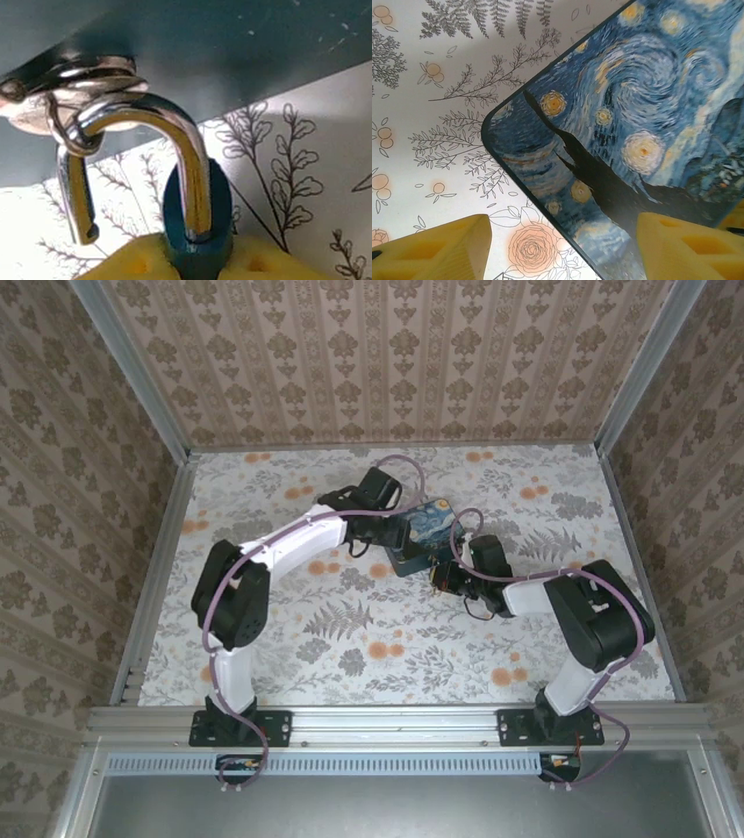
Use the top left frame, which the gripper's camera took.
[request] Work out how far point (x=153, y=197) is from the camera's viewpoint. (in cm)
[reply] 12.2 centimeters.
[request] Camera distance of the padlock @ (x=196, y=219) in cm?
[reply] 8.3 centimeters.
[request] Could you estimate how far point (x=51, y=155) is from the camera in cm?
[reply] 12.0 centimeters.
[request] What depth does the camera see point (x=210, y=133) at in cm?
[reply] 11.2 centimeters.
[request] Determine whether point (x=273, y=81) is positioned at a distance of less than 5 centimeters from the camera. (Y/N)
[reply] N.
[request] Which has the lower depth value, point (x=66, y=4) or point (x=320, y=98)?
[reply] Point (x=66, y=4).
